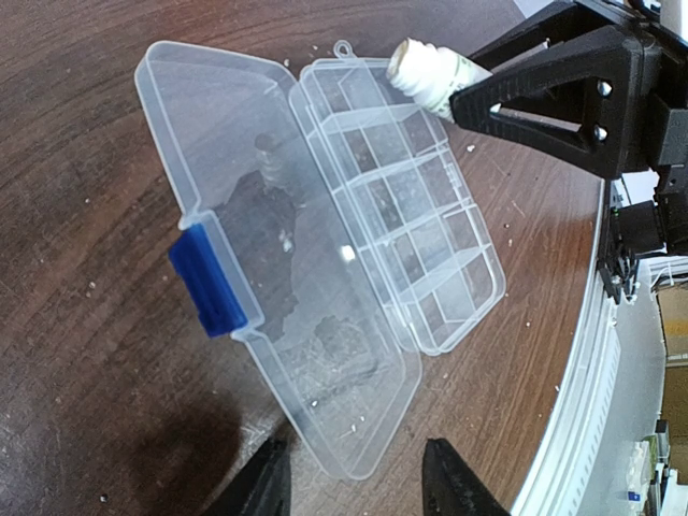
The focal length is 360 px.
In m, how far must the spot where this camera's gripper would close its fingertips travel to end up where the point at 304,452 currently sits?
0.032

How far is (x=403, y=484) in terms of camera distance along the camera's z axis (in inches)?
5.42

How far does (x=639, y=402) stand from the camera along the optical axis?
15.74 inches

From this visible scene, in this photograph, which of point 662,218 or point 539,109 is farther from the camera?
point 662,218

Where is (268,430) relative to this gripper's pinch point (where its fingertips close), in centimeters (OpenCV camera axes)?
(-2.9, 0.0, 1.6)

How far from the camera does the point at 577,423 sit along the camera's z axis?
0.816 feet

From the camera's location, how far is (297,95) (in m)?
0.126

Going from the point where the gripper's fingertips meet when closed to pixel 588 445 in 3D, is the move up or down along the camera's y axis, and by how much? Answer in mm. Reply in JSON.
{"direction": "down", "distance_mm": 111}

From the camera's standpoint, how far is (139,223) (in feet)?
0.319

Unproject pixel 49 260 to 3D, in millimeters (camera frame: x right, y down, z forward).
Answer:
(-87, -2, 79)

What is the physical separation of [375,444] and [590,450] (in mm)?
270

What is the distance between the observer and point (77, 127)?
3.43 inches

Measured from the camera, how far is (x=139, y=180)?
99 mm

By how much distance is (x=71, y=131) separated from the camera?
8.6 cm

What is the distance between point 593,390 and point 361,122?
0.314 metres

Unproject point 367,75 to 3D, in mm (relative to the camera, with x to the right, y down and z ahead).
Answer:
(6, -86, 146)

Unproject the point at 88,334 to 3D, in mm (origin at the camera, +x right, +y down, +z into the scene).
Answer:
(-76, 19, 83)

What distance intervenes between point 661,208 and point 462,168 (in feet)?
0.989

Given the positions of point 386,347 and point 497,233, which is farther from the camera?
point 497,233

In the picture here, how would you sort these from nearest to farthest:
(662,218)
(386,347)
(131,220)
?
(131,220) < (386,347) < (662,218)

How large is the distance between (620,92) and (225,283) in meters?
0.145

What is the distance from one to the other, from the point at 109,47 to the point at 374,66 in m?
0.113

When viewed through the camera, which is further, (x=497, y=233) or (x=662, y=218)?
(x=662, y=218)

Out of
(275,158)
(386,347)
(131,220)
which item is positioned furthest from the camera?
(386,347)

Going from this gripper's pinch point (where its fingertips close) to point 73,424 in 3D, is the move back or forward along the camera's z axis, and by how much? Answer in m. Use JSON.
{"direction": "back", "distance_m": 0.018}

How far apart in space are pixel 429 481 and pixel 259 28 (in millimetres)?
184

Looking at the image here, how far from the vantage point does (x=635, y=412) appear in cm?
38.4
